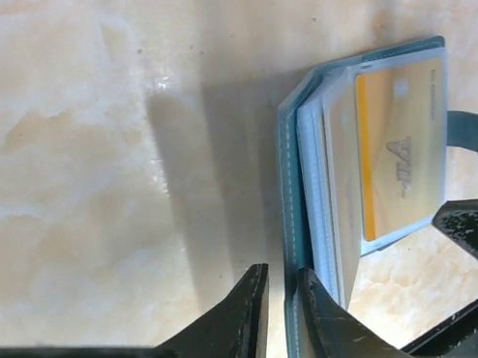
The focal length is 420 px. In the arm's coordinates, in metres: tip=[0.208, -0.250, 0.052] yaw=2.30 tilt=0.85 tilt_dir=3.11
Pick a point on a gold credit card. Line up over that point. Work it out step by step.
Gold credit card: at (400, 91)
Going straight down, the gripper lands at: (222, 248)
Error right in the image ≈ 0.088 m
Error up in the image ≈ 0.064 m
Image right, in the arm's axes = (cos(yaw), sin(yaw)) = (cos(2.30), sin(2.30)) = (-0.666, 0.746)
Image up, in the arm's axes = (-sin(yaw), cos(yaw)) = (-0.746, -0.666)
Move = error right × image right + error up × image up = 0.088 × (-0.666, 0.746) + 0.064 × (-0.746, -0.666) = (-0.106, 0.023) m
Goal = tip + move = (0.208, -0.250) + (-0.106, 0.023) = (0.102, -0.227) m
Distance to move = √((-0.106)² + 0.023²) = 0.108 m
Lined up before the move (within 0.02 m)? 0.108 ≥ 0.02, so no
